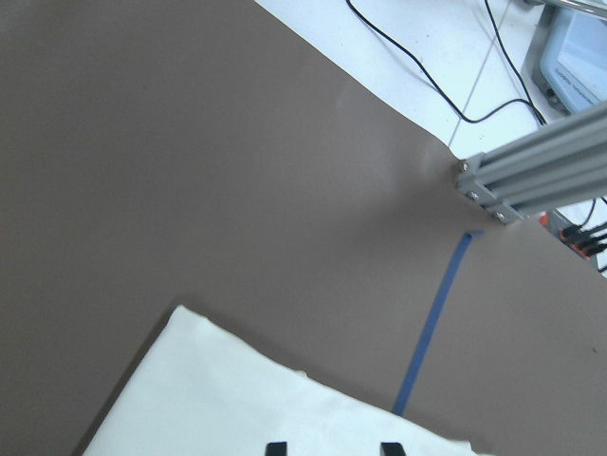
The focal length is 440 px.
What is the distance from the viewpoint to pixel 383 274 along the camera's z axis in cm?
34.5

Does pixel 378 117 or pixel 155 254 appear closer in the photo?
pixel 155 254

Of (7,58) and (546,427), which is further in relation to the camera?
(546,427)

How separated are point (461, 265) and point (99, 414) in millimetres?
292

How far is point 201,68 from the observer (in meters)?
0.32

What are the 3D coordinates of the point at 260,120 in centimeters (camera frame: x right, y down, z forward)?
(-3.2, -8.2, 32.7)

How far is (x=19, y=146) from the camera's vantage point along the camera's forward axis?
26.1 cm

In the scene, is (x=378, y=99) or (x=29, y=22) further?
(x=378, y=99)

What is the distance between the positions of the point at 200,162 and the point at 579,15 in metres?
0.68

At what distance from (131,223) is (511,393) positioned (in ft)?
1.09

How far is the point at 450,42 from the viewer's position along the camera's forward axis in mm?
575

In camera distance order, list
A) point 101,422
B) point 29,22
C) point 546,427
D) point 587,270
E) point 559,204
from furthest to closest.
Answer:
point 587,270, point 546,427, point 559,204, point 29,22, point 101,422

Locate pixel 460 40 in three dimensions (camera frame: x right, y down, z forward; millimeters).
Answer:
(207, -251, 583)

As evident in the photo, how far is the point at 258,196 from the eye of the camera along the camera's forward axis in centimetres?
31.5

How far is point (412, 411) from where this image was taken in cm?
33.3

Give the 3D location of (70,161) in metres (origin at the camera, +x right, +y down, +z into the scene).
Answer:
(-0.143, -0.042, 0.270)

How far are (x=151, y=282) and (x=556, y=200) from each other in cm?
30.7

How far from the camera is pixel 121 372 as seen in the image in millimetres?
260

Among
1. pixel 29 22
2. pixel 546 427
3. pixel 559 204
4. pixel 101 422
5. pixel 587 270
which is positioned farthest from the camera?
pixel 587 270

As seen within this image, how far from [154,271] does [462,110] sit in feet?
1.46

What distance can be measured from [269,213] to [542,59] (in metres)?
0.52

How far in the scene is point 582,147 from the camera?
0.29 metres

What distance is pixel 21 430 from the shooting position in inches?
9.25
